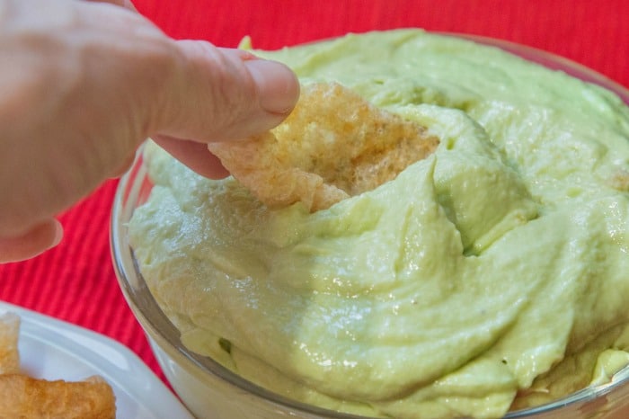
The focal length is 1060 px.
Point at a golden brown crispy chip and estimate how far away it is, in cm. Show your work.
Position in the image: (325, 149)
Edge pixels: (226, 167), (437, 138)
Size in the image = sqrt((437 - 226)^2 + (167 - 138)^2) = 213 px
True size ≈ 5.5 cm
Distance = focal length * true size / size in the image = 1060 * 5.5 / 213 = 27.4 cm
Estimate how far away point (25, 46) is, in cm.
18.4
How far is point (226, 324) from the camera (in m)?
0.25
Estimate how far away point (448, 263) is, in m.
0.24
